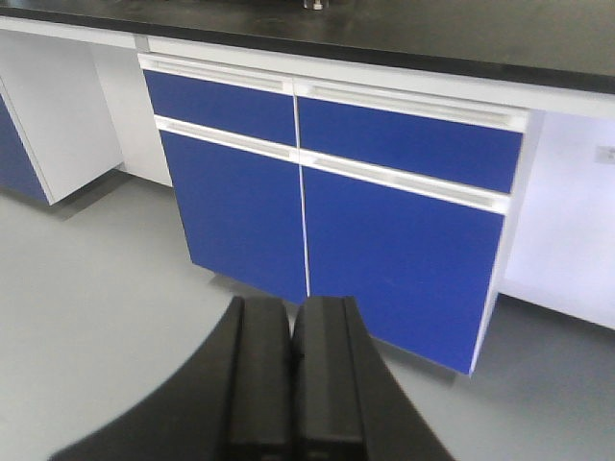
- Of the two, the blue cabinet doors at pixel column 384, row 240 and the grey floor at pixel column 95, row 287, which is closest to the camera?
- The blue cabinet doors.
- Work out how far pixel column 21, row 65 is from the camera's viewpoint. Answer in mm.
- About 1462 mm.
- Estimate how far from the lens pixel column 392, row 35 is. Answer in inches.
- About 31.0 in.
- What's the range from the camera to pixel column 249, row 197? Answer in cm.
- About 108.3 cm.
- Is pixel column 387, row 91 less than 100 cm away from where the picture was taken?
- Yes.
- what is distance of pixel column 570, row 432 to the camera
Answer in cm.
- About 100.7 cm.
